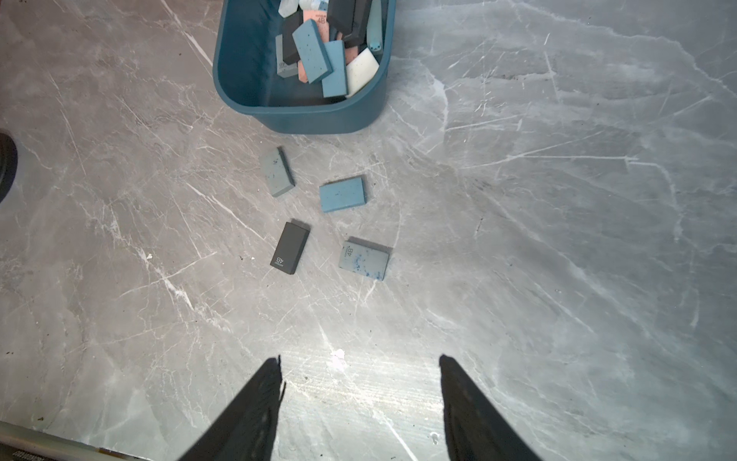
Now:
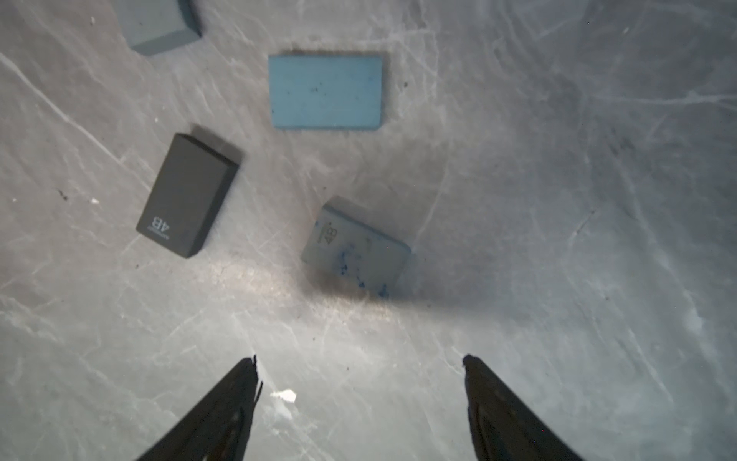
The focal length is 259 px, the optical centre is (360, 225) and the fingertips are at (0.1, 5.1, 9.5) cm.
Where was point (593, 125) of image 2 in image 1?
[465, 180]
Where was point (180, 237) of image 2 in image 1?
[287, 265]
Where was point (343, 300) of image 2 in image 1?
[362, 288]
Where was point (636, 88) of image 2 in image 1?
[479, 161]
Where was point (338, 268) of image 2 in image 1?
[355, 267]
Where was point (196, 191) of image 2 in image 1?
[293, 243]
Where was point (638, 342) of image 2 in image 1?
[545, 290]
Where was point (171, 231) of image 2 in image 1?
[283, 262]
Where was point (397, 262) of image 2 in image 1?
[384, 261]
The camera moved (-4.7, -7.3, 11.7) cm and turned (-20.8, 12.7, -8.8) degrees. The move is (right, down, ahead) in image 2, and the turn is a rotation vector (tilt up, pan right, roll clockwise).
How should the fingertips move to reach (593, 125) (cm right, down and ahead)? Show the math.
Same point in image 1: (465, 180)
Lens distortion: small
Corrected for the turn = (465, 180) rotated by (20.8, -12.7, 8.8) degrees = (424, 93)
Disparity in x = 424 - 593 = -169 px
Pixels from centre = 424 - 360 = 64 px
Depth = (focal length * move right - pixels from centre * move ahead) / disparity = (259 * (-4.7) - 64 * 11.7) / (-169) = (-1217.3 - 748.8) / (-169) = -1966.1 / (-169) = 11.6 cm
Right of the camera ≈ 10.5 cm
Down from the camera ≈ -4.2 cm
Offset = (right, down, depth) - fingertips = (10.5, -4.2, 11.6) - (0.1, 5.1, 9.5) = (10.4, -9.3, 2.1) cm
Between the fingers? no
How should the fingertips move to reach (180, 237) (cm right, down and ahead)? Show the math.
Same point in image 1: (287, 265)
Lens distortion: small
Corrected for the turn = (287, 265) rotated by (20.8, -12.7, 8.8) degrees = (219, 151)
Disparity in y = 151 - 237 = -86 px
Pixels from centre = 151 - 225 = -74 px
Depth = (focal length * move down - pixels from centre * move ahead) / disparity = (259 * (-7.3) - (-74) * 11.7) / (-86) = (-1890.7 - (-865.8)) / (-86) = -1024.9 / (-86) = 11.9 cm
Right of the camera = (x - centre x) * depth / focal length = (180 - 360) * 11.9 / 259 = -8.3 cm
Down from the camera = (y - centre y) * depth / focal length = (237 - 225) * 11.9 / 259 = 0.6 cm
Offset = (right, down, depth) - fingertips = (-8.3, 0.6, 11.9) - (0.1, 5.1, 9.5) = (-8.4, -4.5, 2.4) cm
Between the fingers? no
